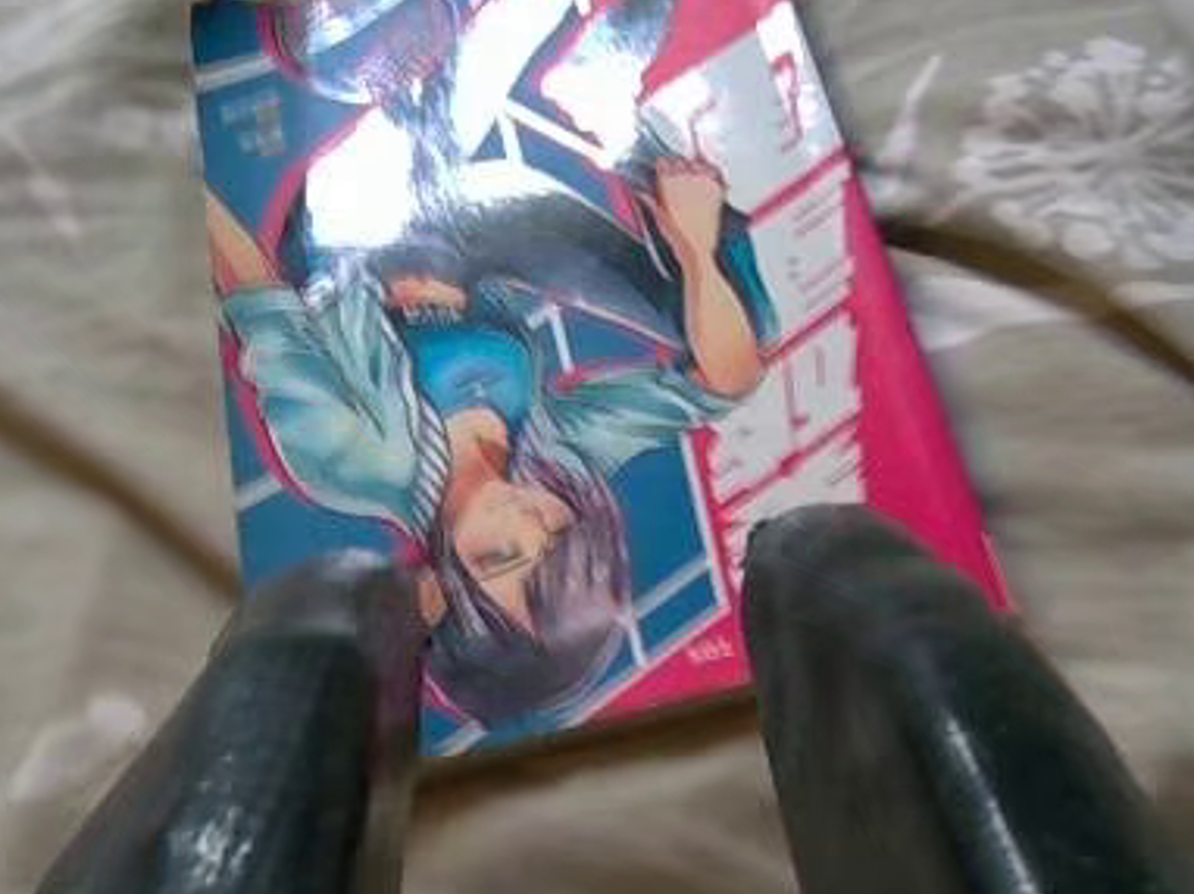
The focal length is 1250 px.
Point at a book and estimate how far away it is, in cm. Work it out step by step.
Location: (557, 420)
Endpoints: (225, 414), (873, 238)
Span in pixels = √((873 - 225)² + (414 - 238)²) = 671 px
Physical span ≈ 15.1 cm
Distance = focal length × physical span / span in pixels = 1250 × 15.1 / 671 = 28.1 cm
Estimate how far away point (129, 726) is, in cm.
28.2
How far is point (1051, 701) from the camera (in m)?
0.068
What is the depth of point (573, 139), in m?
0.298
